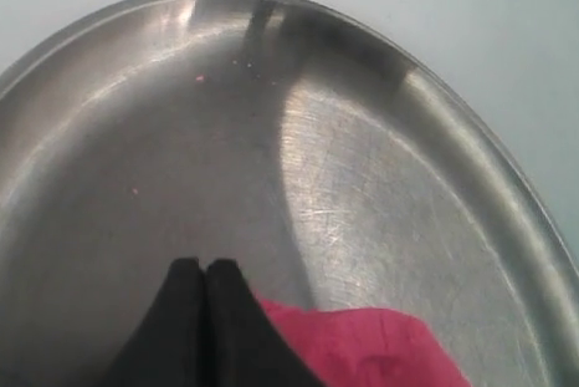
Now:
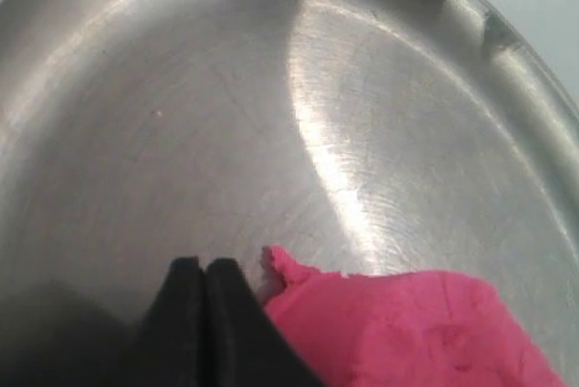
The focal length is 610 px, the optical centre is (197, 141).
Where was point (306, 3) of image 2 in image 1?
[274, 84]
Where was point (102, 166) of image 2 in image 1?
[83, 240]
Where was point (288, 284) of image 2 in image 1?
hidden
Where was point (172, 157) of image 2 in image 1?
[146, 231]
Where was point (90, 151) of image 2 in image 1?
[72, 227]
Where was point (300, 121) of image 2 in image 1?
[266, 191]
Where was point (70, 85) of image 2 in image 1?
[56, 168]
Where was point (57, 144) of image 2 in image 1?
[43, 222]
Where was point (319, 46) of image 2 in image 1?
[285, 124]
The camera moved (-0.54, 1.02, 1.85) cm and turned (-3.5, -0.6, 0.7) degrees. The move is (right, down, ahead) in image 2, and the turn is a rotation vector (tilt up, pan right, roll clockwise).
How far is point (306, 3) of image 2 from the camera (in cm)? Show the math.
In image 1: (274, 84)
Lens distortion: small
With the camera's turn undone = (274, 84) rotated by (3.5, 0.6, -0.7) degrees = (280, 45)
Shift in y = 45 - 3 = 42 px
Pixels from centre = 45 - 141 = -96 px
Depth = (focal length · move down - pixels from centre · move ahead) / shift = (610 · 1.02 - (-96) · 1.85) / 42 = (622.2 - (-177.6)) / 42 = 799.8 / 42 = 19.0 cm
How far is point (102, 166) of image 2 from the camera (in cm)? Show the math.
In image 1: (83, 240)
Lens distortion: small
With the camera's turn undone = (83, 240) rotated by (3.5, 0.6, -0.7) degrees = (91, 203)
Shift in y = 203 - 166 = 37 px
Pixels from centre = 203 - 141 = 62 px
Depth = (focal length · move down - pixels from centre · move ahead) / shift = (610 · 1.02 - 62 · 1.85) / 37 = (622.2 - 114.7) / 37 = 507.5 / 37 = 13.7 cm
